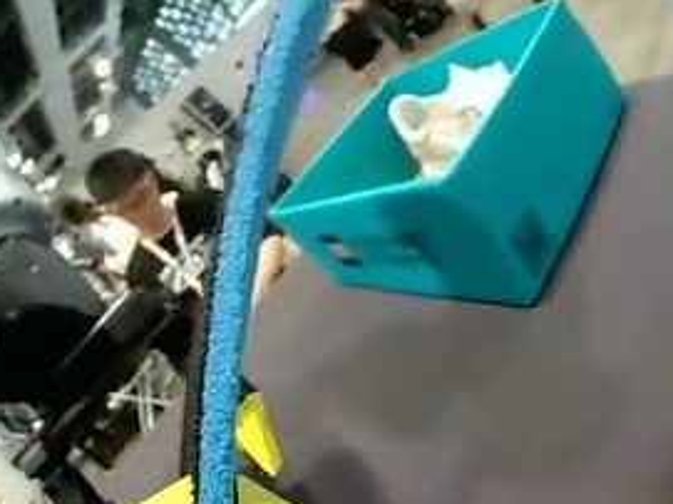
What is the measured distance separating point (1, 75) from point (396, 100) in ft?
24.801

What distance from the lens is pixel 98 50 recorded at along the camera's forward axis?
664.6 centimetres

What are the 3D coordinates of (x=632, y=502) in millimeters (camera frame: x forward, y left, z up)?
(240, -178, -134)

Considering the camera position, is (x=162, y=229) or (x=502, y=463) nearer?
(x=502, y=463)

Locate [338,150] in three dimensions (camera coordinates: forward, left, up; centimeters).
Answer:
(74.8, -0.6, 14.6)

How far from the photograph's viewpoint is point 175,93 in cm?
687.3

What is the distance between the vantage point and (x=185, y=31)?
698.8 centimetres

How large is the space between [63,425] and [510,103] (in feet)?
1.336

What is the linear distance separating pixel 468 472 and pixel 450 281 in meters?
0.199

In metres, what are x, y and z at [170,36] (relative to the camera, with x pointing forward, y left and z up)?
(6.969, 2.301, 3.235)

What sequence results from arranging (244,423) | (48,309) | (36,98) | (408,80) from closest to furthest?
(48,309) < (244,423) < (408,80) < (36,98)

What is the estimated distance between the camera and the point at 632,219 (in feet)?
1.330

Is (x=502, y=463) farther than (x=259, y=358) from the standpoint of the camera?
No

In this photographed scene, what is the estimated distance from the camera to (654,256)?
0.359 m

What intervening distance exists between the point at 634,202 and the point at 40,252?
463mm

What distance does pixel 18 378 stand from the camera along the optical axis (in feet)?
0.696

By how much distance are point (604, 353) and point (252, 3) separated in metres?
7.573

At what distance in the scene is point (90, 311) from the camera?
0.794ft

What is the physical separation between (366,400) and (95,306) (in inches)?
12.35

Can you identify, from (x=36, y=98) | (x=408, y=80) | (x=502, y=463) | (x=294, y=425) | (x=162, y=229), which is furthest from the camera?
(x=36, y=98)

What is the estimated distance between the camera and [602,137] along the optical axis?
0.489 m

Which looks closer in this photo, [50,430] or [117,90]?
[50,430]

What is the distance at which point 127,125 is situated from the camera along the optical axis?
6.842 meters
